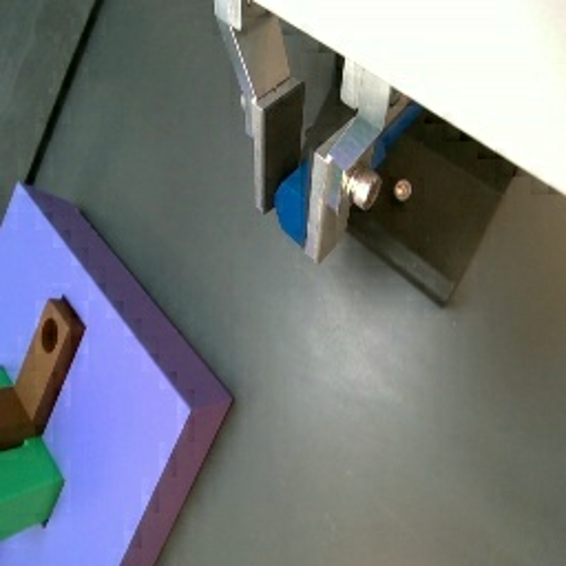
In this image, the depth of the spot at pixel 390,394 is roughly 21.2 cm.
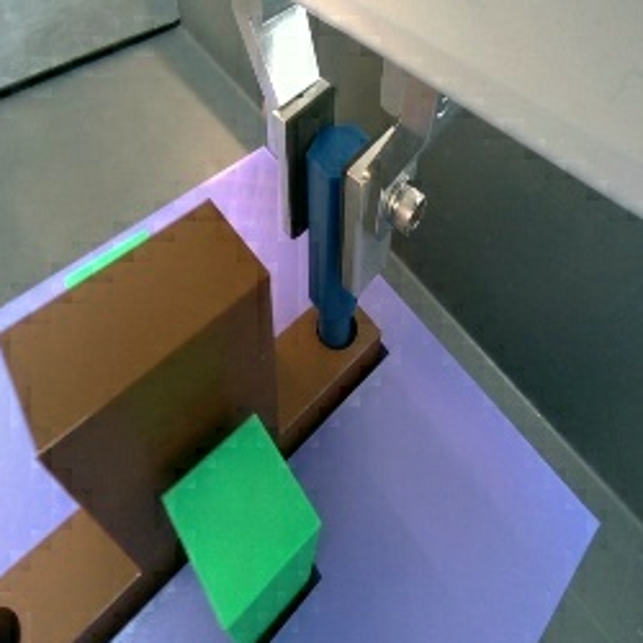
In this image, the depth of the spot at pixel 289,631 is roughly 13.7 cm.
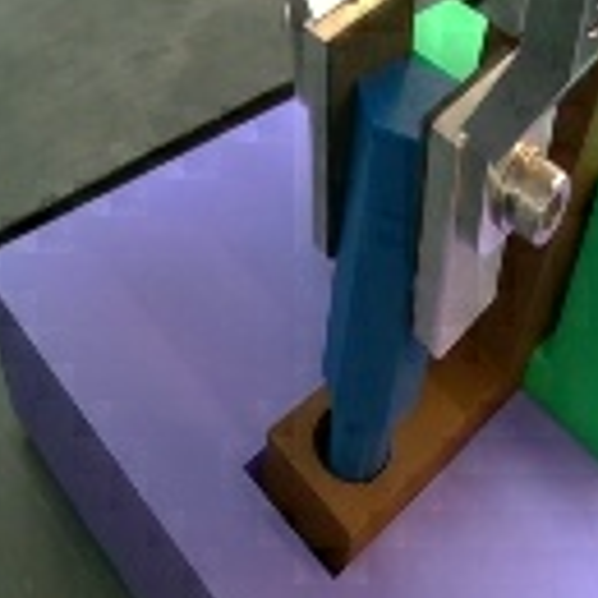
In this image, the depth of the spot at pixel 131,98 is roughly 35.0 cm.
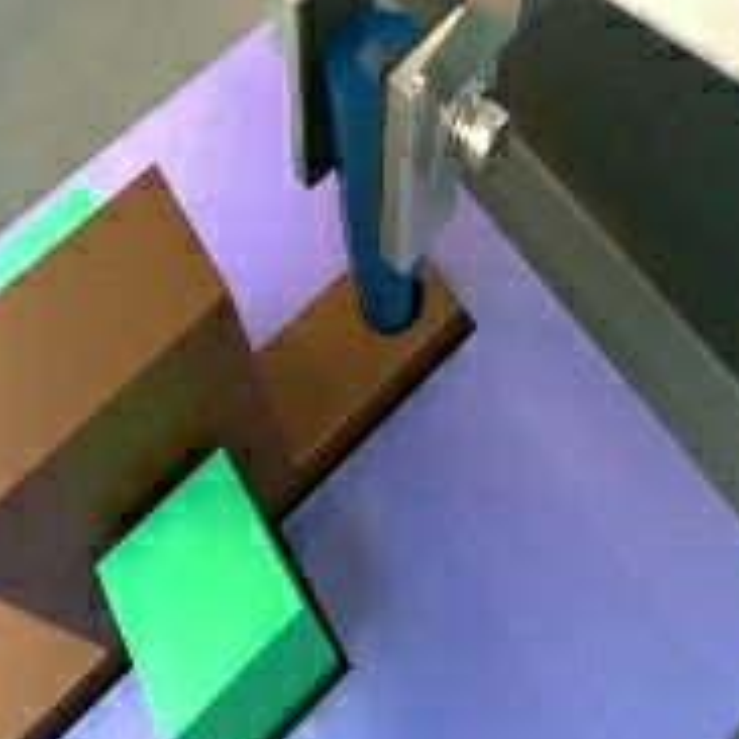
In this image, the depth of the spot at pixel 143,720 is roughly 16.3 cm.
